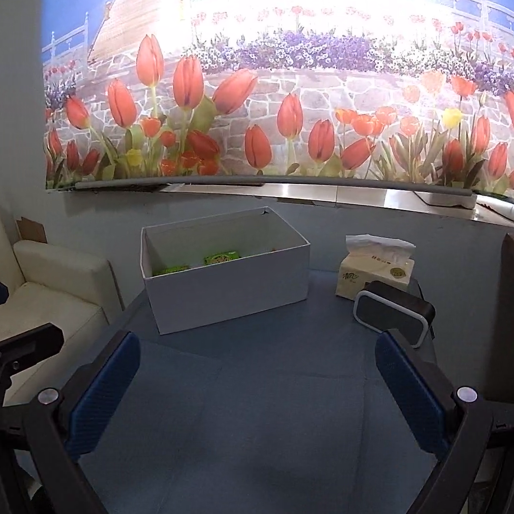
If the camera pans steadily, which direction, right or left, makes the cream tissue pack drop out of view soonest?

left

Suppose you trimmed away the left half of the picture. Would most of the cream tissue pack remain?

yes

